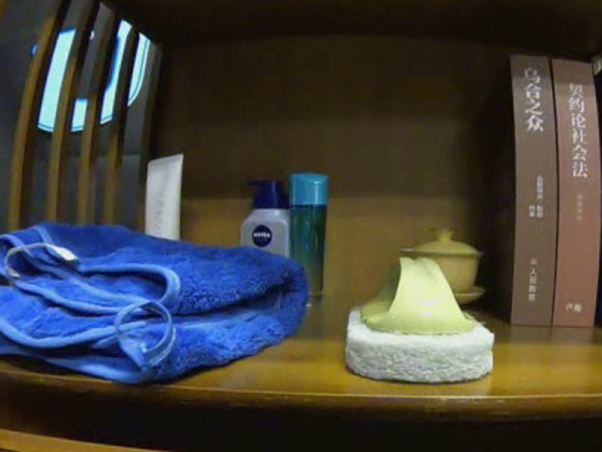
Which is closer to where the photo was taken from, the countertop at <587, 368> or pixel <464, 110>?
the countertop at <587, 368>

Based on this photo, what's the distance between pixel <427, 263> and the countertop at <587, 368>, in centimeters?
11 centimeters

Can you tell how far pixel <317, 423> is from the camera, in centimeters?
20 centimeters

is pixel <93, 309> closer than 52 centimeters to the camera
yep

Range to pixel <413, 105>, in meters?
0.56 meters

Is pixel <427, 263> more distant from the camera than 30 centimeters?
nope

